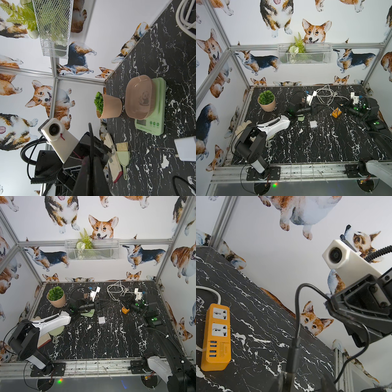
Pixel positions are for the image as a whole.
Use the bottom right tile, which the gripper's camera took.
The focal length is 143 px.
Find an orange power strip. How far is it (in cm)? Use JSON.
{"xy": [216, 339], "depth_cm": 32.6}
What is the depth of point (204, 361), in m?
0.291
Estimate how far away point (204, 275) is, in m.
0.480
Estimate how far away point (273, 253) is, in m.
0.623
